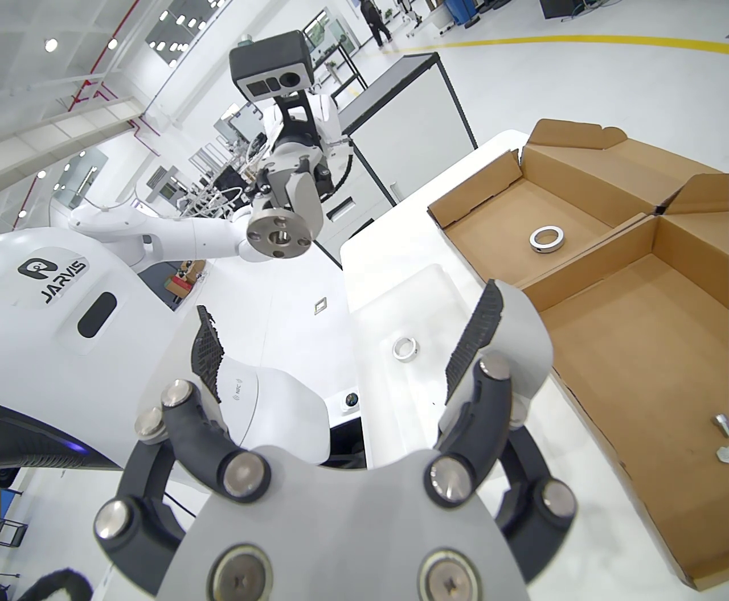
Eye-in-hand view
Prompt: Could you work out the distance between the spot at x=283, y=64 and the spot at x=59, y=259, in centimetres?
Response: 33.9 cm.

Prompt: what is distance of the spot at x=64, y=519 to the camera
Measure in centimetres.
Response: 259.9 cm.

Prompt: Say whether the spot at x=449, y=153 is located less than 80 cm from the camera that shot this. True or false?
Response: False.

